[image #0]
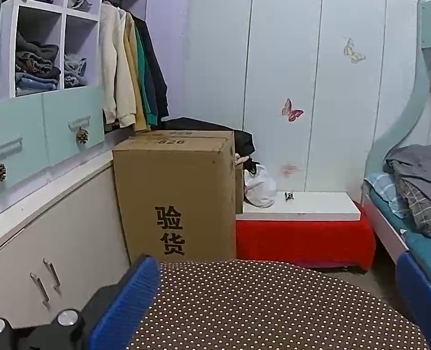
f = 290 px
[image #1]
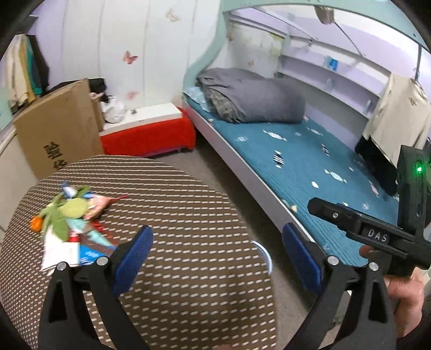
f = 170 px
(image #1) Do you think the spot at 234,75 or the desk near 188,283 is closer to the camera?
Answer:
the desk near 188,283
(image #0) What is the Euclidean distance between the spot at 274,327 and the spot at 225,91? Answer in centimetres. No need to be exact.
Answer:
143 cm
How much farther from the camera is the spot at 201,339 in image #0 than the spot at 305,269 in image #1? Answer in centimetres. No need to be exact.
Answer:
34 cm
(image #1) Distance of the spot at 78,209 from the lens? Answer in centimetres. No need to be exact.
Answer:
19 cm
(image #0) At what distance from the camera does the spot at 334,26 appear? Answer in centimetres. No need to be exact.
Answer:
142 cm
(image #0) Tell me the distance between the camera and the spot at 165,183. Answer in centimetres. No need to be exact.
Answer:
108 cm
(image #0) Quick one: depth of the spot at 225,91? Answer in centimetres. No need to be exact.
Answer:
165 cm
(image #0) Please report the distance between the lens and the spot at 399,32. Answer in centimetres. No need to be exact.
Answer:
134 cm
